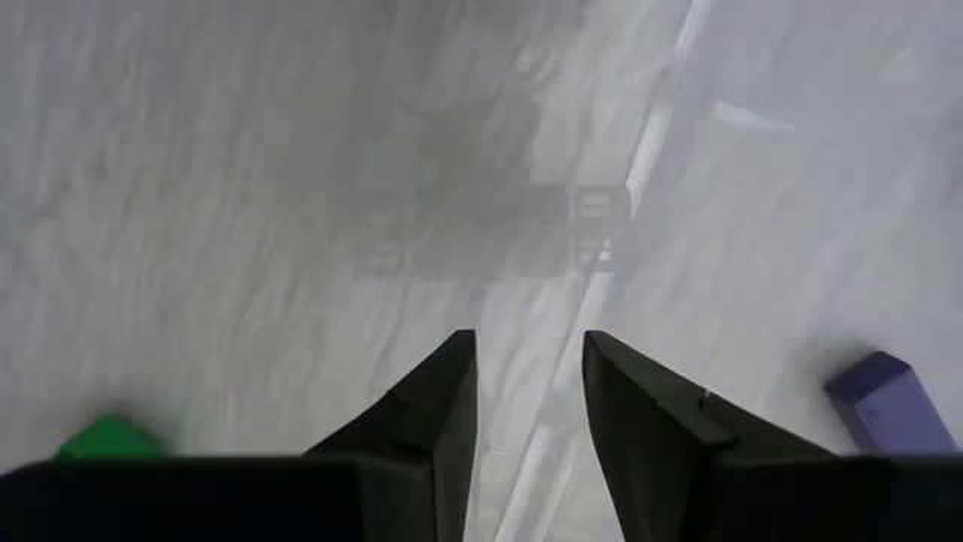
**To narrow the gap between the green block @ (110, 438) and the purple block @ (891, 398) by nudging only the purple block @ (891, 398), which side of the purple block @ (891, 398) do you touch, left or right, in the camera's view?**
Right

**With the camera turned upside down around its lens axis, which side of the green block @ (110, 438) would the purple block @ (891, 398) be on, right or left?**
Left

